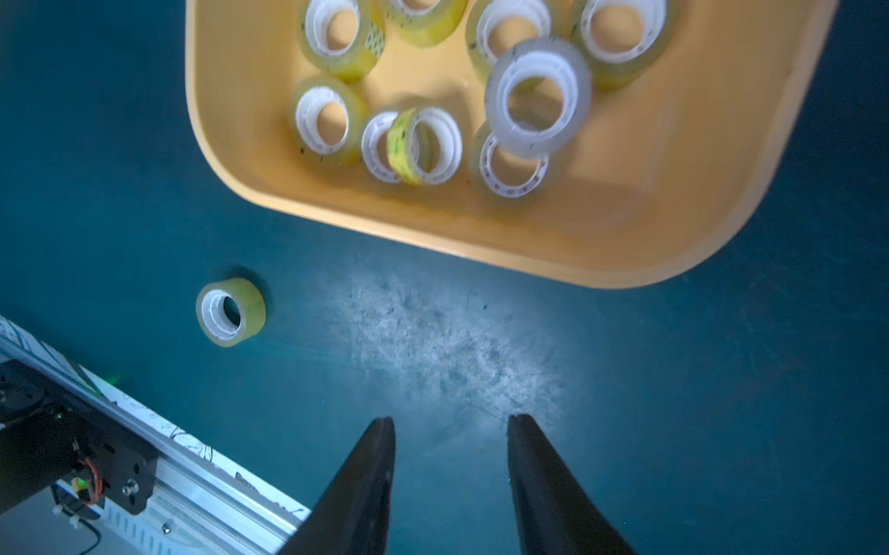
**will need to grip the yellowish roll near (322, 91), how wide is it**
The yellowish roll near (322, 91) is approximately 5cm in width.

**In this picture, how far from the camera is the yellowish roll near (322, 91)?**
The distance from the camera to the yellowish roll near (322, 91) is 19cm.

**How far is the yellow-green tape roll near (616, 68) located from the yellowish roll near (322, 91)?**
As the crow flies, the yellow-green tape roll near (616, 68) to the yellowish roll near (322, 91) is 16cm.

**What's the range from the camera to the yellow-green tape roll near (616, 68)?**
The distance between the camera and the yellow-green tape roll near (616, 68) comes out to 15cm.

